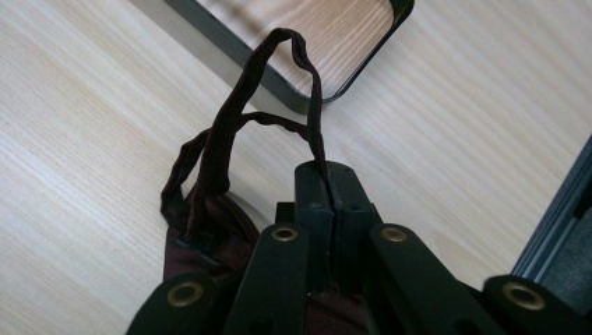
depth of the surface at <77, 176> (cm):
16.2
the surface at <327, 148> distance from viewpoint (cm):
18.7
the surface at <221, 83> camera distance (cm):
18.0
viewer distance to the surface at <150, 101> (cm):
17.2
